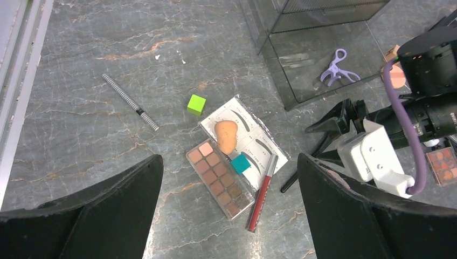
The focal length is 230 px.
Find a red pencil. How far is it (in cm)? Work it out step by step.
Pixel: (273, 158)
Opposite edges: (250, 230), (275, 154)
Size in the image = √((275 - 250)² + (230 - 154)²) = 80 px
Physical size ≈ 13.1 cm
Depth = focal length × physical size / size in the image = 230 × 13.1 / 80 = 37.7 cm
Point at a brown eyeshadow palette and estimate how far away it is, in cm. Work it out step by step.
Pixel: (232, 195)
Opposite edges: (198, 145), (243, 210)
Size in the image = √((243 - 198)² + (210 - 145)²) = 79 px
Physical size ≈ 12.8 cm
Depth = focal length × physical size / size in the image = 230 × 12.8 / 79 = 37.3 cm
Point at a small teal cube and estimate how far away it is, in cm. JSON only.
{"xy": [240, 163], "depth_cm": 37.6}
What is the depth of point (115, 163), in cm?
36.0
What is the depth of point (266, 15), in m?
0.40
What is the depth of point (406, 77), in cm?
26.4
